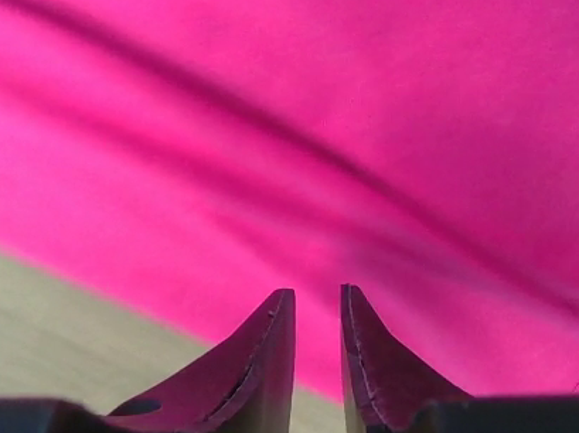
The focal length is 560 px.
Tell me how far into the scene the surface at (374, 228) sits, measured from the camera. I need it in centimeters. It's 16.6 cm away.
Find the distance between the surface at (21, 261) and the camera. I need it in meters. Estimated at 0.214 m.
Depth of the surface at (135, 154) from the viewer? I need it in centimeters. Somewhere near 17.4 cm.
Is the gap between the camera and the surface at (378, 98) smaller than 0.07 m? No
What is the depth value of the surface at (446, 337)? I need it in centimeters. 18.1 cm.
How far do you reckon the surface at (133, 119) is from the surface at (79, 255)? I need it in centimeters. I'd say 6.3 cm.
